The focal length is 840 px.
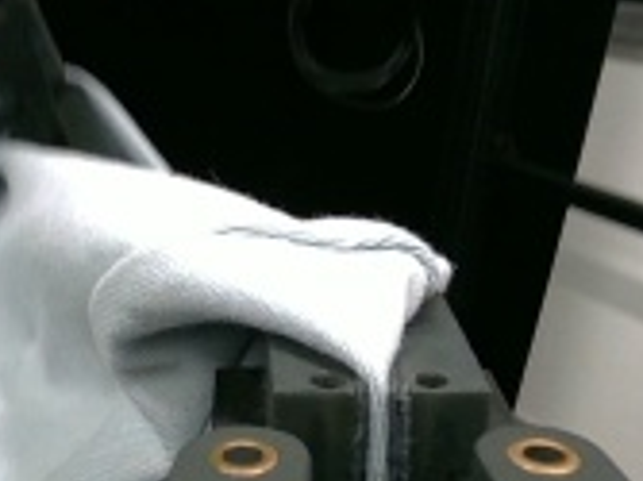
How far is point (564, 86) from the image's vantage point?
1.43m

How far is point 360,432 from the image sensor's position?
0.08 meters

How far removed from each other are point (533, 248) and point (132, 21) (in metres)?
0.80

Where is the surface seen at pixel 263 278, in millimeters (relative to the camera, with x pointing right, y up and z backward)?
(-7, -4, -95)

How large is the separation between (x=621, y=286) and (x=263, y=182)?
0.71 metres

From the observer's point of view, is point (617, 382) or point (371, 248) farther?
point (617, 382)

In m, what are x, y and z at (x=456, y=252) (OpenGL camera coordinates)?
(0.242, -0.022, -1.545)

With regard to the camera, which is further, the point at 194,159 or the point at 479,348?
the point at 479,348

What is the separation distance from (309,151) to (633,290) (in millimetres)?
665

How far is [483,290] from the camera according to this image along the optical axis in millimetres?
1598

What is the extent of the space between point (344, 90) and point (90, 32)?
0.46m

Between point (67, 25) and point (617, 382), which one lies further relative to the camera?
point (617, 382)

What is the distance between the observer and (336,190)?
5.097 feet

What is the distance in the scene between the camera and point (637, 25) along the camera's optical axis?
4.921 feet

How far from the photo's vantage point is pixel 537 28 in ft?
4.69

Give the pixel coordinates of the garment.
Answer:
(32, 332)

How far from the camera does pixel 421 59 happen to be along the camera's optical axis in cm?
151.7

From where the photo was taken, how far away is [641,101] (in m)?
1.53
